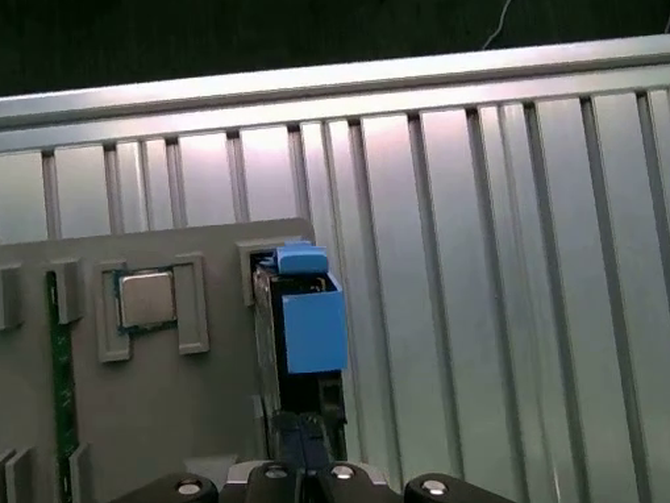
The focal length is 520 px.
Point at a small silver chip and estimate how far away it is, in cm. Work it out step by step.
Pixel: (148, 303)
Endpoints: (118, 302), (173, 296)
Apparent span = √((173 - 118)² + (302 - 296)²) = 55 px
Real span ≈ 3.2 cm
Depth = focal length · real span / apparent span = 520 · 3.2 / 55 = 30.3 cm
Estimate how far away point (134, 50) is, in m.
1.152
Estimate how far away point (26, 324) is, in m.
0.317
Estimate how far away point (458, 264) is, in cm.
33.8
